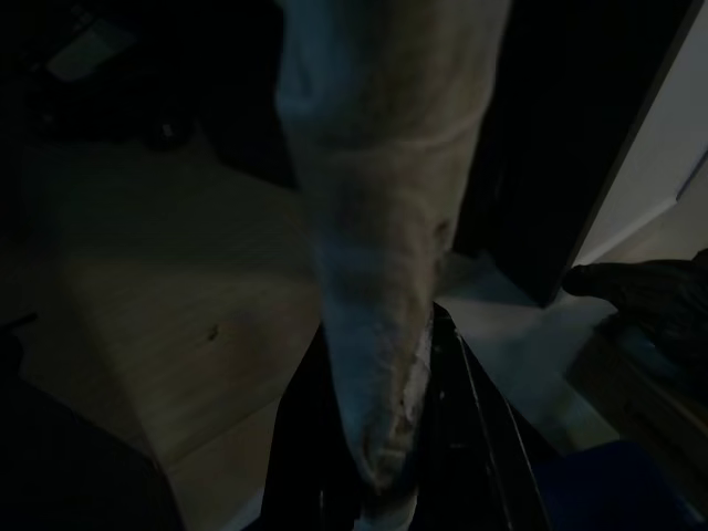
In camera coordinates, the spot at pixel [143, 316] has a depth of 939 mm.
Along the camera's viewing axis, the spot at pixel [646, 127] is 609 mm out.
The camera is separated from the spot at pixel [607, 191] by 687 mm.
The depth of the spot at pixel [209, 332] is 907 mm.
The z-distance from the camera to the spot at pixel [145, 447] is 789 mm.
